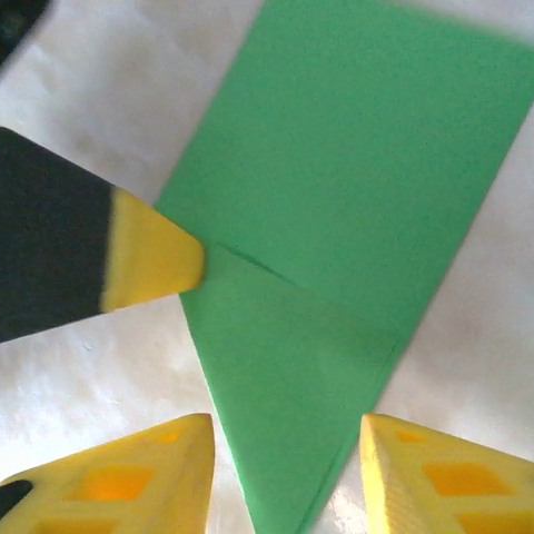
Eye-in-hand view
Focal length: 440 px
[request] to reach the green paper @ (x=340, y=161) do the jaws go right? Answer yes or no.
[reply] Yes.
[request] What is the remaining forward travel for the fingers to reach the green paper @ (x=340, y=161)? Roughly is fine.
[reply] 4 in.
